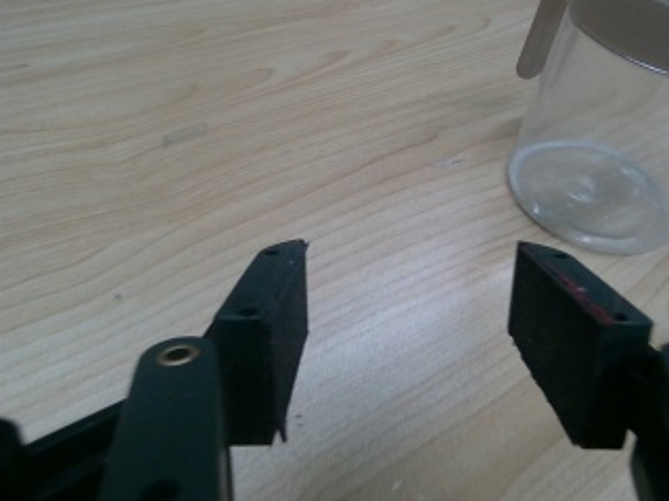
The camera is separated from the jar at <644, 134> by 15.4cm.
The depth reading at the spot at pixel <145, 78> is 25.1cm.
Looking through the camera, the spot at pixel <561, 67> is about 16.8cm away.
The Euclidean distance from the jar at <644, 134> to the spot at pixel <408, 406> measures 12.6cm.
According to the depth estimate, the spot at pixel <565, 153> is 17.2cm from the camera.
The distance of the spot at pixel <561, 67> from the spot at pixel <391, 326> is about 11.8cm.
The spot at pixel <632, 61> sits 14.0cm from the camera.
